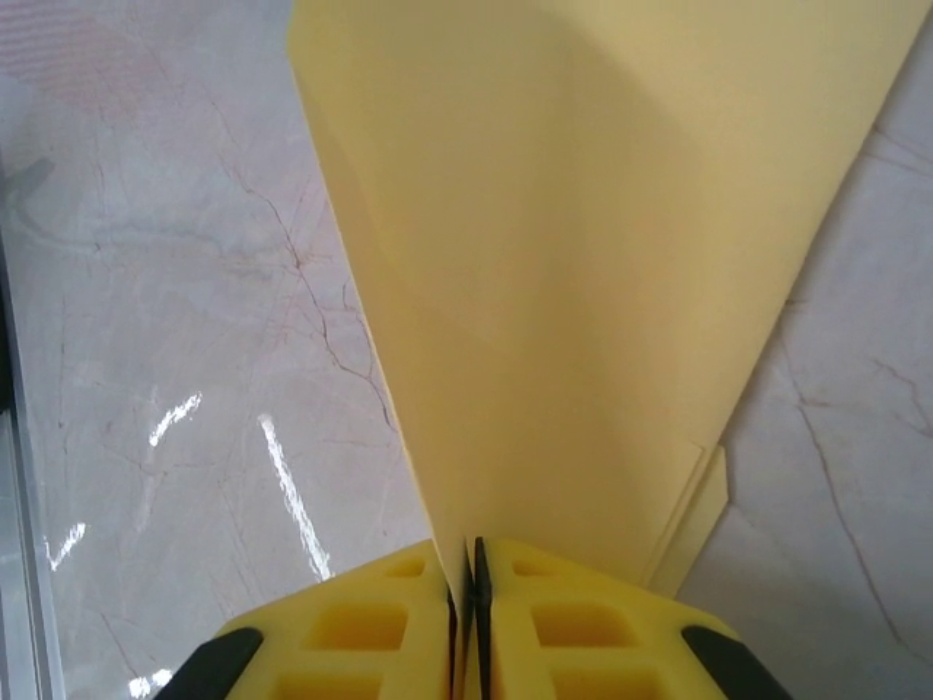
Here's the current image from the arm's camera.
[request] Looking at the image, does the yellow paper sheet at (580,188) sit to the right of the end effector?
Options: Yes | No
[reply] Yes
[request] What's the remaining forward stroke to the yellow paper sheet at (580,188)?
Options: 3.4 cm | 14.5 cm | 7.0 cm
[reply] 3.4 cm
